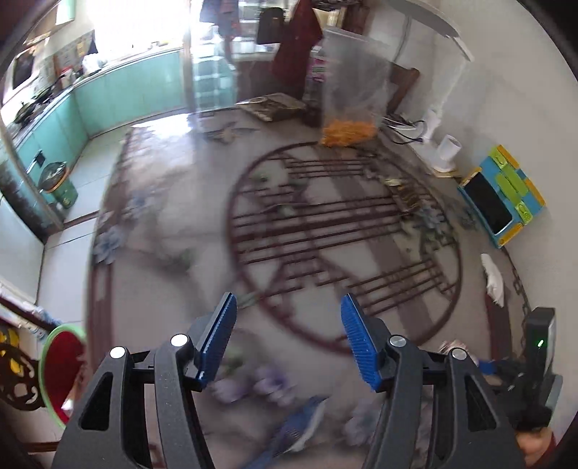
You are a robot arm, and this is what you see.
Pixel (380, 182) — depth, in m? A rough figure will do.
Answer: Pixel (380, 182) sits about 0.41 m away.
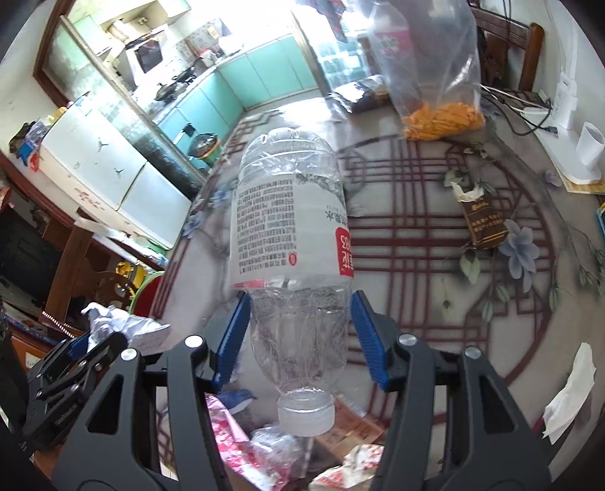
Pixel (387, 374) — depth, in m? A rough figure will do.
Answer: Pixel (387, 374) sits about 0.06 m away.
